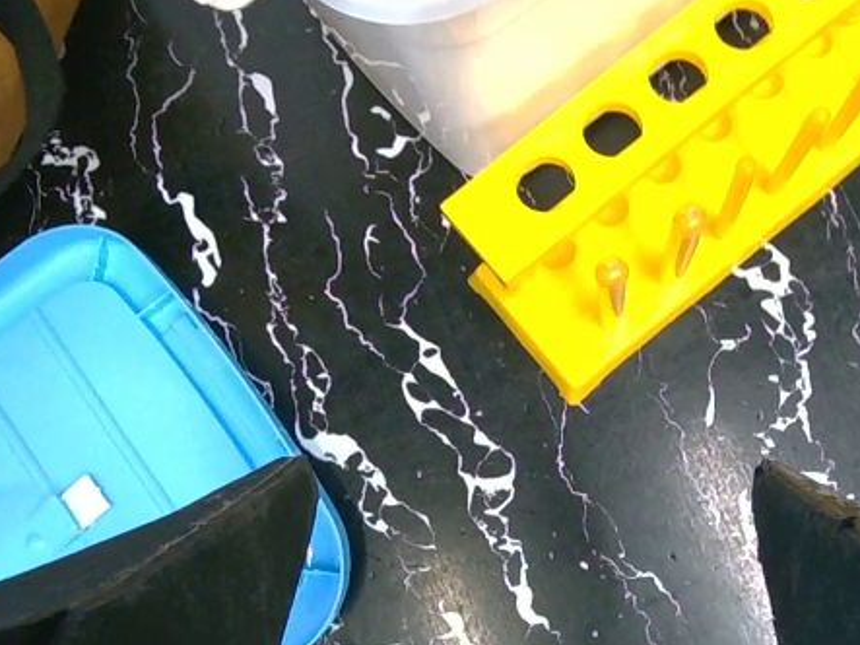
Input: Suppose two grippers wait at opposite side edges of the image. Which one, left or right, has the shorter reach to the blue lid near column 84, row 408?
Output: left
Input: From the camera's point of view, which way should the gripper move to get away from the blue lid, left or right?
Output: right
